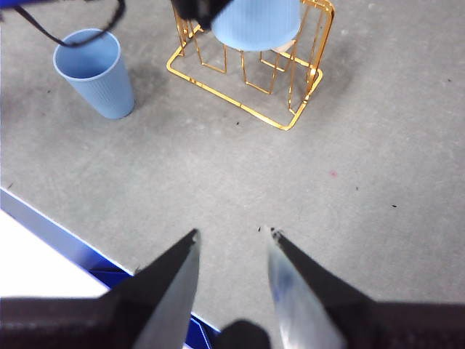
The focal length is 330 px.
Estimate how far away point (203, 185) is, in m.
0.46
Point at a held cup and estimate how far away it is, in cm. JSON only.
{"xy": [255, 22], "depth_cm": 30.3}
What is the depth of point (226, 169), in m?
0.46
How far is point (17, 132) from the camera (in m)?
0.48
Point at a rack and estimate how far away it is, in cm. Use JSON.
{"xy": [288, 128], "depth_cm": 48.8}
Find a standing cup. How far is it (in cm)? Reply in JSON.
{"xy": [94, 68], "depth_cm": 46.3}
